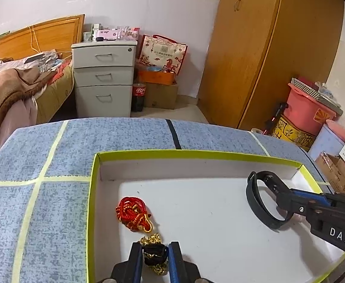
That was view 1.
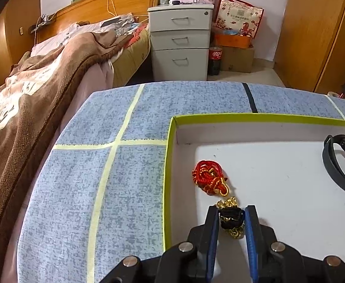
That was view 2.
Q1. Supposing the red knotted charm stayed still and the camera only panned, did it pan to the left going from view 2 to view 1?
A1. no

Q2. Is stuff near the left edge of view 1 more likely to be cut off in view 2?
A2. no

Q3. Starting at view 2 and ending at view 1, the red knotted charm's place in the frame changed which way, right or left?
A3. left

